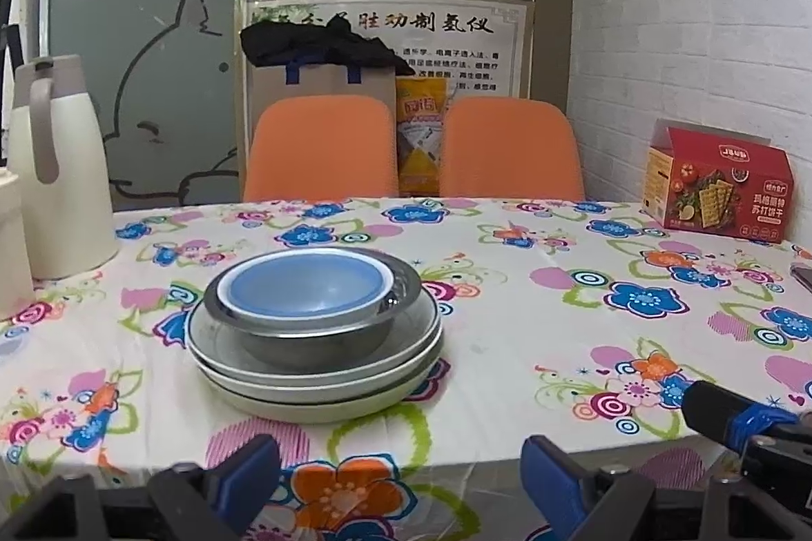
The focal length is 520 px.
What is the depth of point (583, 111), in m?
1.48
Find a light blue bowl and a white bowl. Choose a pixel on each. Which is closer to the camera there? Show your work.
Light blue bowl: at (320, 285), depth ≈ 36.7 cm
White bowl: at (213, 341), depth ≈ 31.3 cm
Comparison: 31.3 < 36.7
Closer: white bowl
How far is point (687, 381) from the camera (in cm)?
34.6
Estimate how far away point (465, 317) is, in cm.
43.3
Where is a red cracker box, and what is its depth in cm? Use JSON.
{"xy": [711, 179], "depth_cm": 66.1}
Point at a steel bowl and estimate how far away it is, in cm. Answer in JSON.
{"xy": [320, 350], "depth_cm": 29.3}
